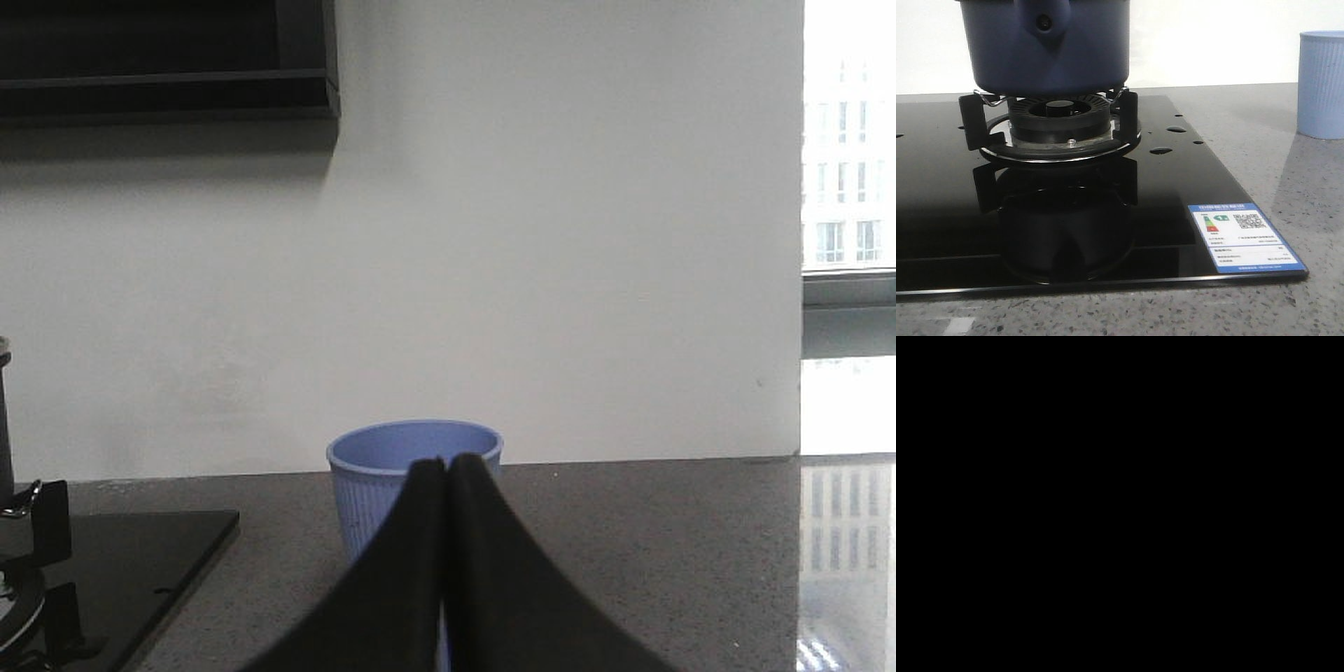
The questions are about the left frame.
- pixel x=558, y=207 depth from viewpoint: 58.9 centimetres
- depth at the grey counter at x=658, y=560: 43.0 centimetres
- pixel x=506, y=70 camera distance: 57.3 centimetres
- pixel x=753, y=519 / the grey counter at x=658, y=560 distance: 10.2 centimetres
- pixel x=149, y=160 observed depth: 57.7 centimetres
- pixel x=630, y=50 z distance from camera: 57.0 centimetres
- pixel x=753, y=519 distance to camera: 48.7 centimetres
